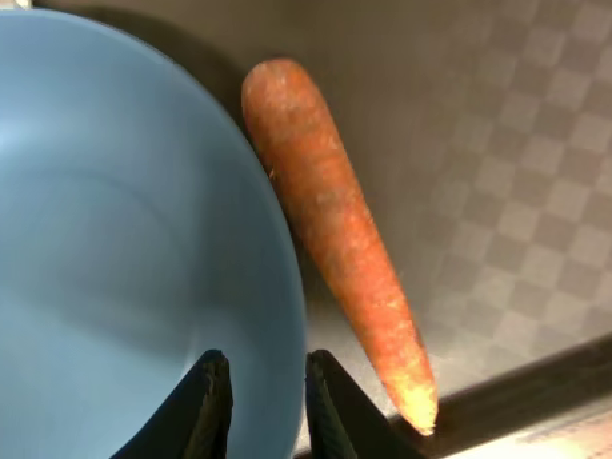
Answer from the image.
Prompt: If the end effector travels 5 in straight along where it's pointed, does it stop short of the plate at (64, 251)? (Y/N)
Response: N

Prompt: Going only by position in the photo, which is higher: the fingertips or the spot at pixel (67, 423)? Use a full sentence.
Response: In the photo, the fingertips appear higher than the spot at pixel (67, 423).

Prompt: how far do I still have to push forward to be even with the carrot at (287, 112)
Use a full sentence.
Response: The carrot at (287, 112) lies ahead of the gripper tips, along the gripper axis, by 69 mm.

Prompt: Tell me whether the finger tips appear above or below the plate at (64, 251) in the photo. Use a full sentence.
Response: The finger tips appear below the plate at (64, 251) in the photo.

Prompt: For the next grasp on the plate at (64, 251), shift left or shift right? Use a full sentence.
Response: Relative to the gripper, the plate at (64, 251) is on the left.

